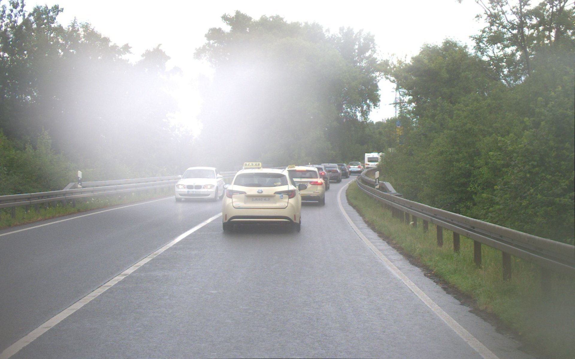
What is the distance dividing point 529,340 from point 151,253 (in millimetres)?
9672

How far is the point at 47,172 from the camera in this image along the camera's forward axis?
36.3 meters

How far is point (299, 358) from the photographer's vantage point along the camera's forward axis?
8198mm

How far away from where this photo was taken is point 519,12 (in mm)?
36908

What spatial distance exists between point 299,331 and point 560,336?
231cm

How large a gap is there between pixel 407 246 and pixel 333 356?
10811 millimetres

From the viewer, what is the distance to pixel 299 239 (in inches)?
830

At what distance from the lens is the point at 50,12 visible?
57979 mm

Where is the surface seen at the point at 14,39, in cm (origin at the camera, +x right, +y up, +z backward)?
(-1322, 658, -4999)

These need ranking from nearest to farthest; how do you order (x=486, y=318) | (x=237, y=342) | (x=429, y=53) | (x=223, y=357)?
(x=223, y=357) → (x=237, y=342) → (x=486, y=318) → (x=429, y=53)

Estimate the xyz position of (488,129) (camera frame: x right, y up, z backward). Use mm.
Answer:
(4845, 1096, -24518)

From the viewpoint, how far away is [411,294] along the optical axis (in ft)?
40.0

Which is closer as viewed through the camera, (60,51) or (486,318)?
(486,318)

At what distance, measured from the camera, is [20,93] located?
51335mm

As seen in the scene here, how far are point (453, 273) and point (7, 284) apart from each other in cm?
570

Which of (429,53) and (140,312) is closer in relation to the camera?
(140,312)

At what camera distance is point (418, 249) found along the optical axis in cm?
1710

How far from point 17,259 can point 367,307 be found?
7.29 m

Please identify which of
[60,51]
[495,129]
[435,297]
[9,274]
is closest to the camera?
[435,297]

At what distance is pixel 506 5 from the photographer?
3680 cm

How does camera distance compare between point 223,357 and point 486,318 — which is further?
point 486,318

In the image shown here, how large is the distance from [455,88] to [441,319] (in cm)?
4000

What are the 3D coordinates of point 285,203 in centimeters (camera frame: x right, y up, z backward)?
(0, -59, -2212)
